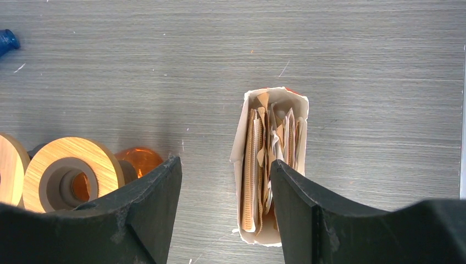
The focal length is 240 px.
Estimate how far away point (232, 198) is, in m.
0.345
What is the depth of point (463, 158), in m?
0.312
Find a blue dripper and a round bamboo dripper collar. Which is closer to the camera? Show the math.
Blue dripper: at (12, 42), depth ≈ 37.9 cm
Round bamboo dripper collar: at (72, 156), depth ≈ 22.3 cm
Compare the depths: 22.3 < 37.9
Closer: round bamboo dripper collar
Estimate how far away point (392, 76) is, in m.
0.326
